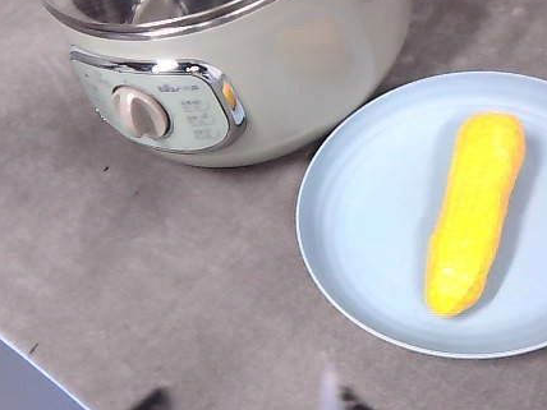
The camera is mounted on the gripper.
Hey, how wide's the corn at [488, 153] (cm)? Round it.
The estimated width of the corn at [488, 153] is 3 centimeters.
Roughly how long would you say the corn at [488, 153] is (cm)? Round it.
Judging from the image, the corn at [488, 153] is about 13 centimeters long.
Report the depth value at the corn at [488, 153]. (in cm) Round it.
In this image, the depth of the corn at [488, 153] is roughly 33 centimeters.
